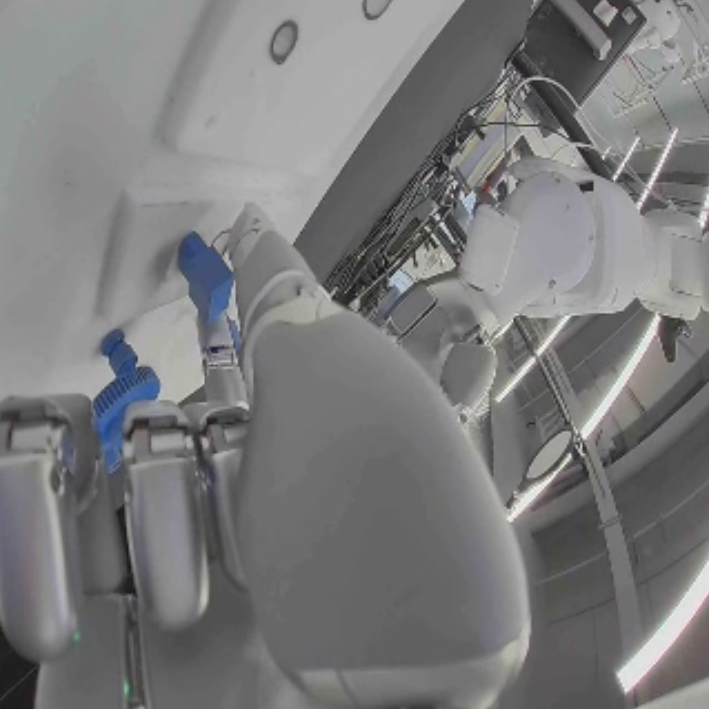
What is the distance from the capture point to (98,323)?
0.10 metres

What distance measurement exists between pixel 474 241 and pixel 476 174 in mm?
691

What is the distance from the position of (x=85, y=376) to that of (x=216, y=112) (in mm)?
120

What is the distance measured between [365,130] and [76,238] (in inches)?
7.58

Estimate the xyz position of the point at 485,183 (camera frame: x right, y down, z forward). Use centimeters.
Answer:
(40.2, -40.1, 81.3)

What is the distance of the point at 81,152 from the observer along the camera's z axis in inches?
2.00

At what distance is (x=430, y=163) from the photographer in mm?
507

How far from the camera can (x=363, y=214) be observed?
404 mm

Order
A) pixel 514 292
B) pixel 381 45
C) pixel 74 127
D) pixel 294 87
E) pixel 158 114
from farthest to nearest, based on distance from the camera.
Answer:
pixel 514 292 > pixel 381 45 > pixel 294 87 > pixel 158 114 > pixel 74 127

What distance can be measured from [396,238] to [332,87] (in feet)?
1.73

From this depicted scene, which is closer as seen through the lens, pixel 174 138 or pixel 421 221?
pixel 174 138

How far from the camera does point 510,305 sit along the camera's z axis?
0.787 feet

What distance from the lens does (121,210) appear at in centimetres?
7.6

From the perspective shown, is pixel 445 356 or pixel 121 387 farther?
pixel 445 356

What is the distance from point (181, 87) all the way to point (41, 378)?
0.358 feet

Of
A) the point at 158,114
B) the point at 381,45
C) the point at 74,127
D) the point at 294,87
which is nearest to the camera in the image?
the point at 74,127

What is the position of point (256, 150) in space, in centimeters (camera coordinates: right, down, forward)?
(-3.8, -6.9, 10.9)

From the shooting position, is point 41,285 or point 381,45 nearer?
point 41,285

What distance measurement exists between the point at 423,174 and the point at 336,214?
0.30m

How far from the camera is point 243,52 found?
69 millimetres

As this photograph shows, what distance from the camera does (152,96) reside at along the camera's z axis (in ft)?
0.20

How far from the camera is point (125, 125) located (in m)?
0.06

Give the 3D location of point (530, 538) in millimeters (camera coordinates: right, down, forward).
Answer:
(2022, 1580, 2857)
